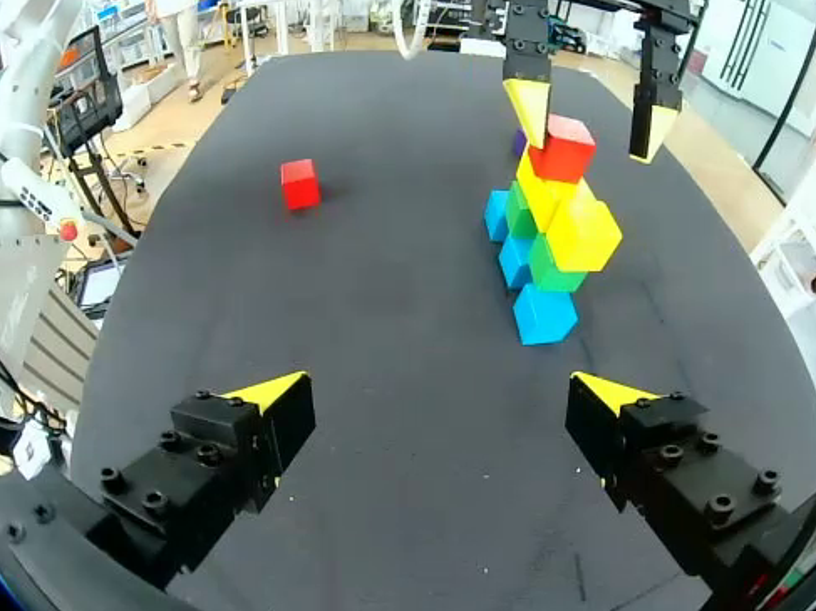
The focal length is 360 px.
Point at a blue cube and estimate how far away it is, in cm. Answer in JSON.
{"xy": [545, 315], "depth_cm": 21.4}
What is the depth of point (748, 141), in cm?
260.7
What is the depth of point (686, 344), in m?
0.24
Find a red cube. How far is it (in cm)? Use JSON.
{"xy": [299, 173], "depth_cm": 27.4}
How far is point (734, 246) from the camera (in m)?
0.34
